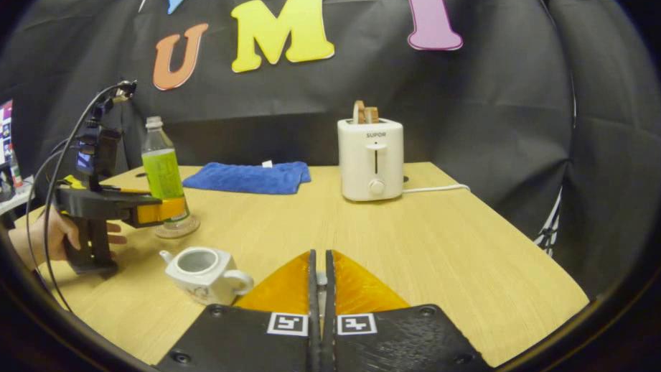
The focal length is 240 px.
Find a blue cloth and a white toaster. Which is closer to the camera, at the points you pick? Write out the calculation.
Blue cloth: at (221, 177), depth ≈ 62.3 cm
White toaster: at (370, 143), depth ≈ 43.3 cm
Compare the depths: 43.3 < 62.3
Closer: white toaster
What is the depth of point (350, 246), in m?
0.312
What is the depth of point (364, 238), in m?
0.333
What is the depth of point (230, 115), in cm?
79.0
